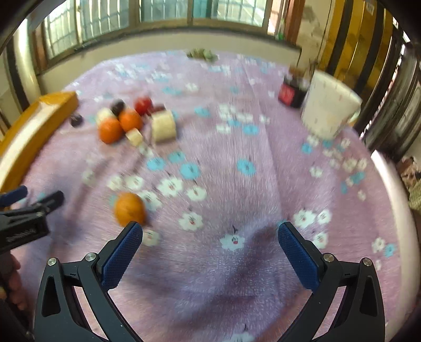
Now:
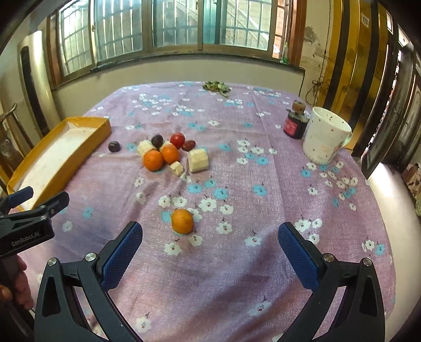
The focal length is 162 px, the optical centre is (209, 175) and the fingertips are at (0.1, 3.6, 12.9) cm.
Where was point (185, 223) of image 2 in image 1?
[129, 214]
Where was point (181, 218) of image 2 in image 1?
[124, 208]
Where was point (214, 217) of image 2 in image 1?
[178, 204]
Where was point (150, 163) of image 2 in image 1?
[104, 134]
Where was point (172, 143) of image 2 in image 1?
[134, 109]
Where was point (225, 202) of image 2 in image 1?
[195, 183]
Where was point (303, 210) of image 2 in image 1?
[304, 197]
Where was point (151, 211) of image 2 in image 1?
[98, 196]
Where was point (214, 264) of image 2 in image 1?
[173, 275]
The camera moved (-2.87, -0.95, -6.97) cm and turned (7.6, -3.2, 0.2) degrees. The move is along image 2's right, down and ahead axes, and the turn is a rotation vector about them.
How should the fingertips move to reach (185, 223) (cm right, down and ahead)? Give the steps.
In image 1: (129, 214)
Lens distortion: too large to triangulate
Depth ~ 18.2 cm
Right of the camera = (x - centre x) * depth / focal length = (185 - 209) * 18.2 / 162 = -2.7 cm
Down from the camera = (y - centre y) * depth / focal length = (223 - 175) * 18.2 / 162 = 5.4 cm
From the fingertips = (right, down, depth) - fingertips = (-2.7, 5.4, 18.2) - (0.1, 3.6, 12.9) = (-2.8, 1.8, 5.3) cm
Would the fingertips close on that exact spot? no
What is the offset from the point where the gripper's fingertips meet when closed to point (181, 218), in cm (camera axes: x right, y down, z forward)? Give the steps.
In image 1: (124, 208)
Lens distortion: too large to triangulate
Depth ~ 18.2 cm
Right of the camera ~ -3.2 cm
Down from the camera ~ 5.0 cm
From the fingertips = (right, down, depth) - fingertips = (-3.2, 5.0, 18.2) - (0.1, 3.6, 12.9) = (-3.3, 1.4, 5.3) cm
Would the fingertips close on that exact spot? no
